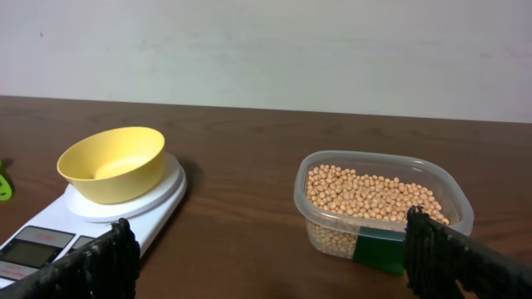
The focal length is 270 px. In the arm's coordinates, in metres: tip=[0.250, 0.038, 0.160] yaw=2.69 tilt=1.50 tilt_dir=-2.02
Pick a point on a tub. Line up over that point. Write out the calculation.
Tub: at (323, 237)
Where the gripper would land: below the image
Error right in the image ~ 0.056 m
Error up in the image ~ 0.126 m
Image right, in the arm's axes = (cos(yaw), sin(yaw)) = (cos(2.69), sin(2.69)) = (-0.900, 0.436)
Image up, in the arm's axes = (-sin(yaw), cos(yaw)) = (-0.436, -0.900)
Move = error right * image right + error up * image up = 0.056 * (-0.900, 0.436) + 0.126 * (-0.436, -0.900) = (-0.105, -0.089) m
Goal = tip + move = (0.250, 0.038) + (-0.105, -0.089) = (0.145, -0.051) m
Length of the move = sqrt((-0.105)**2 + (-0.089)**2) = 0.138 m
Lined up already (within 0.02 m)? 0.138 >= 0.02, so no
